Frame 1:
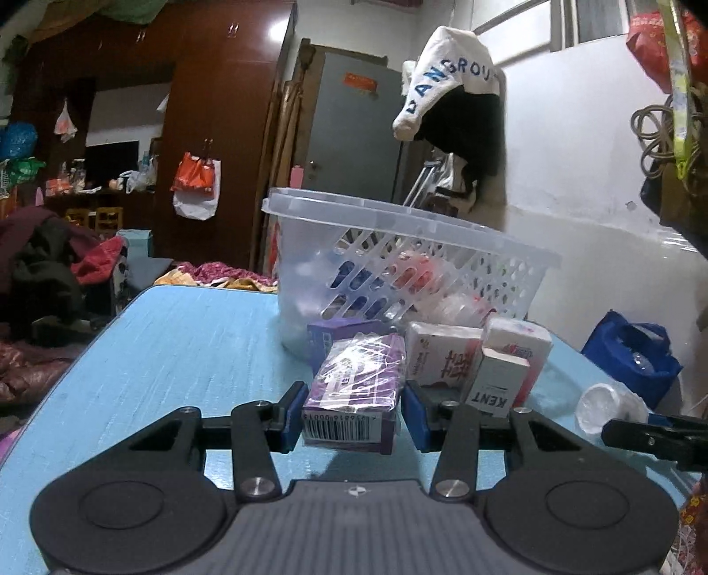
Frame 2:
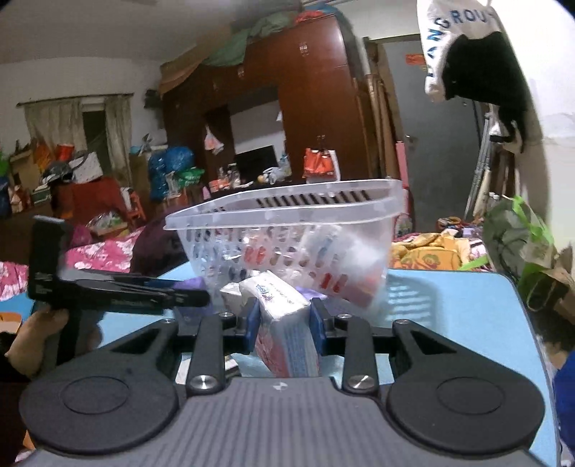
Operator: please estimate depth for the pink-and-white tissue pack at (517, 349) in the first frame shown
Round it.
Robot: 9 in.
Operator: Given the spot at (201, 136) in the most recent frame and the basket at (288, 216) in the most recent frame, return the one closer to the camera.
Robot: The basket at (288, 216) in the most recent frame.
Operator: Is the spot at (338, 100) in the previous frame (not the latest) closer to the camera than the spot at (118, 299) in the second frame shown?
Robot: Nope.
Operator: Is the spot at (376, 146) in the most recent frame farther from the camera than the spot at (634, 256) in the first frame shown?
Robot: Yep.
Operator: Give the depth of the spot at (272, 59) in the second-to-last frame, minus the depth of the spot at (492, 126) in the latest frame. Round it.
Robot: 34 in.
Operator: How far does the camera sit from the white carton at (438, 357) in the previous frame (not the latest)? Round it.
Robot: 10 in.
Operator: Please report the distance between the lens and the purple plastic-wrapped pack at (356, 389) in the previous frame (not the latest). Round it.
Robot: 5 in.
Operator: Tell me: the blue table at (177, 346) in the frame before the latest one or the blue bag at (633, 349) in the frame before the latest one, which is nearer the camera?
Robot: The blue table.
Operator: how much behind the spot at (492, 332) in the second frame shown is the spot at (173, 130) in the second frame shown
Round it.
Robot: 125 in.
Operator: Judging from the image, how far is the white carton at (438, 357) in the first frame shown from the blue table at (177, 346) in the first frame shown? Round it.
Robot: 8 in.
